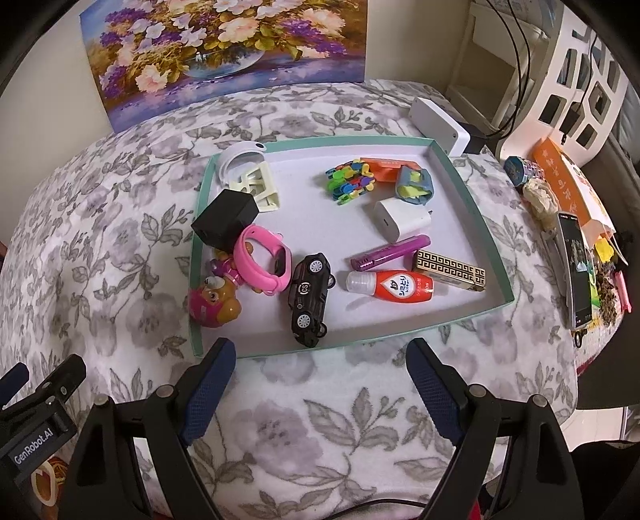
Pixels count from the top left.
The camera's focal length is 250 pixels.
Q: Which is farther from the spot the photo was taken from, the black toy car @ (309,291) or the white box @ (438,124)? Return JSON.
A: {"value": "white box"}
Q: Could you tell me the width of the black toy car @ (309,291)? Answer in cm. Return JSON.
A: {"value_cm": 3.0}
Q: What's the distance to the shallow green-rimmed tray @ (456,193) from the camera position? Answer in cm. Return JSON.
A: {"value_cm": 25.5}
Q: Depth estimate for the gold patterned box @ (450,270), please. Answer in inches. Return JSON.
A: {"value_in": 8.2}
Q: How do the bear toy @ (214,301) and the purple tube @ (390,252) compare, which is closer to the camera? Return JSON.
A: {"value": "bear toy"}
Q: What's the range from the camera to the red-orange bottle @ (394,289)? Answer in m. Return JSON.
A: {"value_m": 0.198}
